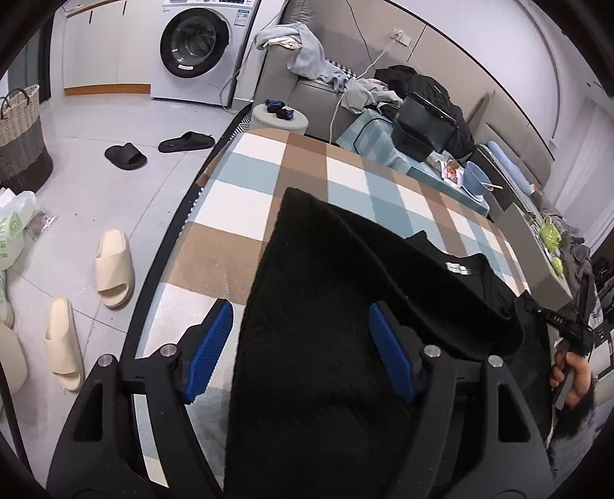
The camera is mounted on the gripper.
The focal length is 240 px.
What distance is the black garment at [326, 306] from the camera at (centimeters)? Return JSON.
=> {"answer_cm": 18.3}
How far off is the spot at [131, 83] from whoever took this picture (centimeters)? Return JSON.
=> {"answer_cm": 124.0}
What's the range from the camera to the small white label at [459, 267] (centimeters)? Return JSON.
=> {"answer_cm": 30.7}
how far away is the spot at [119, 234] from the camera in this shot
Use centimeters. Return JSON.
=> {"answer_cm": 62.3}
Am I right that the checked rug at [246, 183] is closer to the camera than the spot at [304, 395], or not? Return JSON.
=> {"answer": false}
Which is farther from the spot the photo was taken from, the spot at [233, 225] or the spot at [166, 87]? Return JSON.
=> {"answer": "spot at [166, 87]"}
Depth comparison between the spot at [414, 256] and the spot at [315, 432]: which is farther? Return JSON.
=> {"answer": "spot at [414, 256]"}
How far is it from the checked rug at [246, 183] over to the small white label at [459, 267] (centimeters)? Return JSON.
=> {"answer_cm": 33.4}
